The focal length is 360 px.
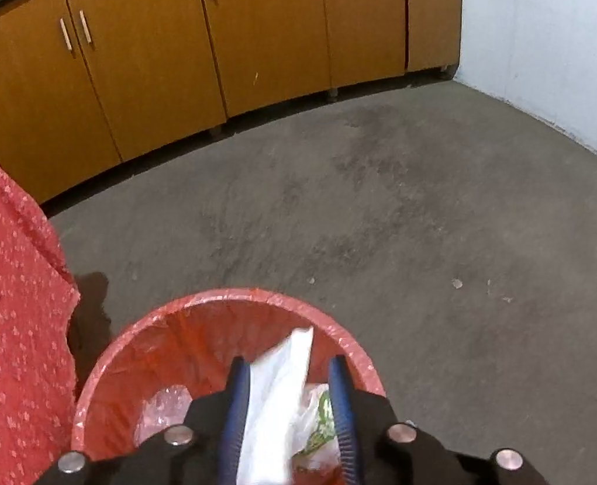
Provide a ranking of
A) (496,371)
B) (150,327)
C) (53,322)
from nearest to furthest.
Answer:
(150,327) → (53,322) → (496,371)

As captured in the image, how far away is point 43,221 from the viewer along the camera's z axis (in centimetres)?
54.6

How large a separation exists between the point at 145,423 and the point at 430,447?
1.178ft

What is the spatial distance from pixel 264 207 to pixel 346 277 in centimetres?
30.8

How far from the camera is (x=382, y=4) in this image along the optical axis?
114.7 cm

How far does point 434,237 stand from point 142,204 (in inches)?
31.66

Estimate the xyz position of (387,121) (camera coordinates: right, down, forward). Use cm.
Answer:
(31.6, -43.6, 121.1)

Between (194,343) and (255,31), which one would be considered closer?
(194,343)

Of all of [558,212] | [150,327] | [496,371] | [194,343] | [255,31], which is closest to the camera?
[150,327]

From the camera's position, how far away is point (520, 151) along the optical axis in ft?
3.39

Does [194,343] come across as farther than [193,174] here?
No

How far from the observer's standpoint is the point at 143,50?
0.89m

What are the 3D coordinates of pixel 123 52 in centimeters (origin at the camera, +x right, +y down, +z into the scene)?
(-50.4, -57.5, 86.3)

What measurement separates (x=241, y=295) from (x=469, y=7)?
169.9 centimetres

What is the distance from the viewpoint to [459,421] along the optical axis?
47.4cm

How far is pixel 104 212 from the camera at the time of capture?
39.19 inches

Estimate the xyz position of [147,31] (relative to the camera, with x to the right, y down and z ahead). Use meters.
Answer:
(-0.436, -0.636, 0.862)

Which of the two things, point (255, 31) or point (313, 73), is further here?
point (313, 73)

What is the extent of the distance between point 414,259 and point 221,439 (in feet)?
2.31

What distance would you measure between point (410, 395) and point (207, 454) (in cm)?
52.6

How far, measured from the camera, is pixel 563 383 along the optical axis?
47.9 cm

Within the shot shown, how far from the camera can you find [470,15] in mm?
1278

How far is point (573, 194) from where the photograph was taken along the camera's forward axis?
855mm
